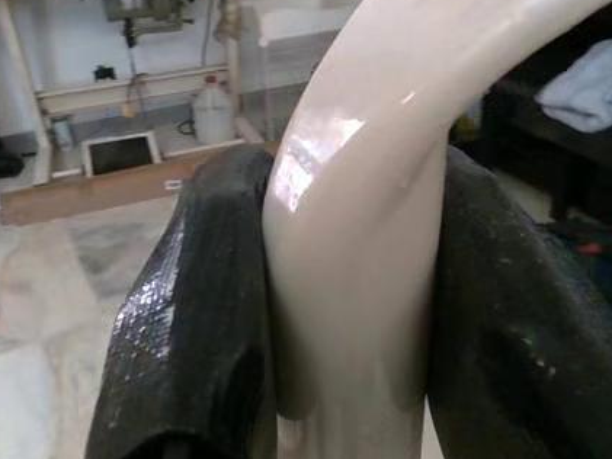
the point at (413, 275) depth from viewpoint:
6.8 cm
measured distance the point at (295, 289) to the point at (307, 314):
0.4 cm
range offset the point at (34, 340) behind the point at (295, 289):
118.0 cm
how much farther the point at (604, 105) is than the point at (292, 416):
94.9 cm
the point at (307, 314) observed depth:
6.8 cm
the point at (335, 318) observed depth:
6.9 cm
